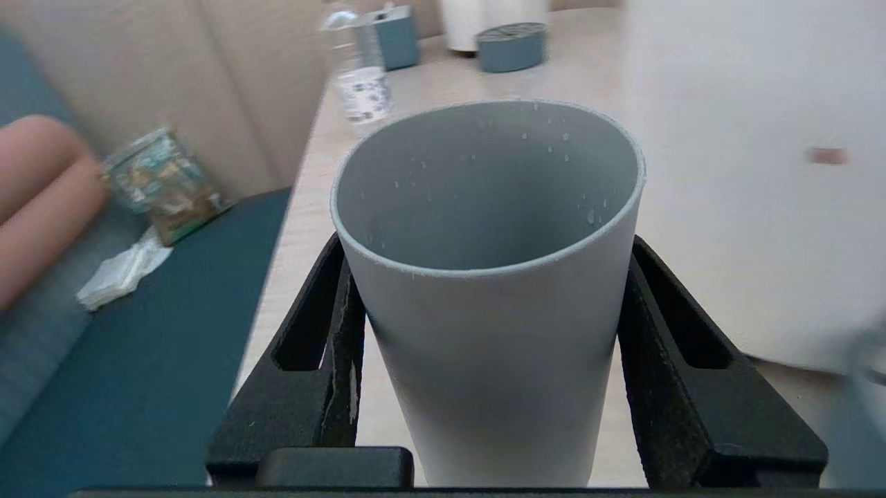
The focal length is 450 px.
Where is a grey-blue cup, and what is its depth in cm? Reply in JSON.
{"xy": [487, 191], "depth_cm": 13.4}
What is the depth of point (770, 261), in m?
0.211
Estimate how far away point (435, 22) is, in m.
1.058
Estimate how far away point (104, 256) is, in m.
1.052
